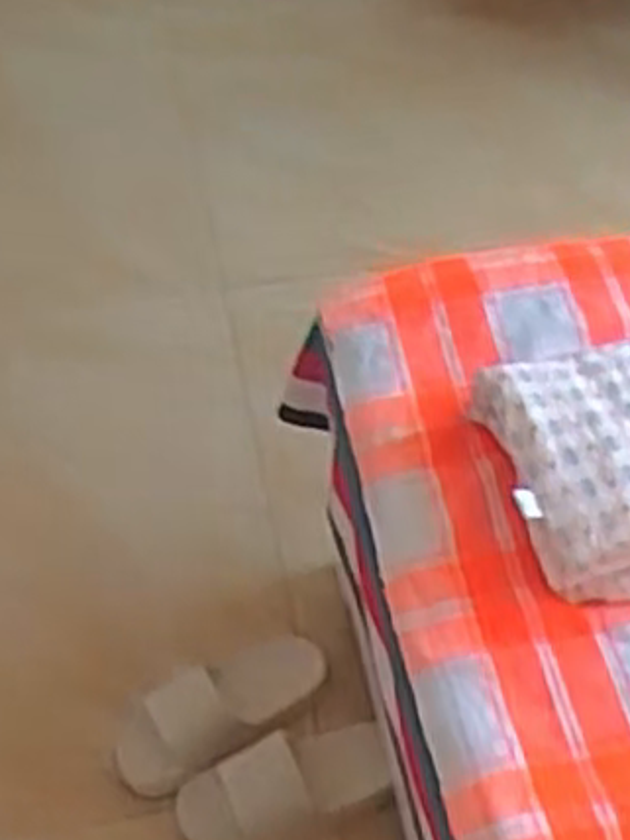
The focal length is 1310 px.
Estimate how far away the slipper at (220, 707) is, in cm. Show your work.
Edge pixels: (118, 774), (314, 642)
True size parallel to the image plane ≈ 27.4 cm
Size in pixels = sqrt((314 - 118)^2 + (774 - 642)^2) = 236 px
Depth = focal length * true size / size in pixels = 1310 * 27.4 / 236 = 152.1 cm
